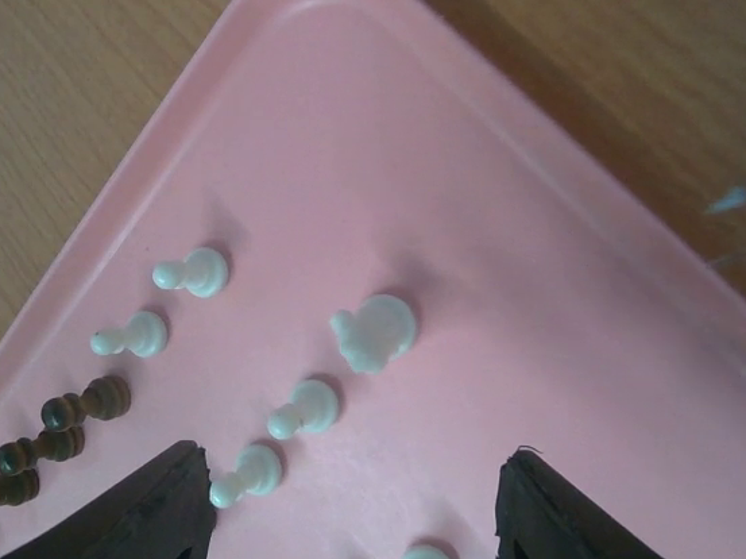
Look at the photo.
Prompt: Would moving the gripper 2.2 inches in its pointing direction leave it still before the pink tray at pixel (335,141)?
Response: Yep.

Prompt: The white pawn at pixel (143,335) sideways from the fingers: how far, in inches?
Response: 2.8 inches left.

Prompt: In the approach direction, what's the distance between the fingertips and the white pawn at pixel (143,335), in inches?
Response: 3.1 inches.

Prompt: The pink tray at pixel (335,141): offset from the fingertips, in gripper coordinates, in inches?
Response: 0.3 inches left, 1.7 inches up and 3.2 inches forward.

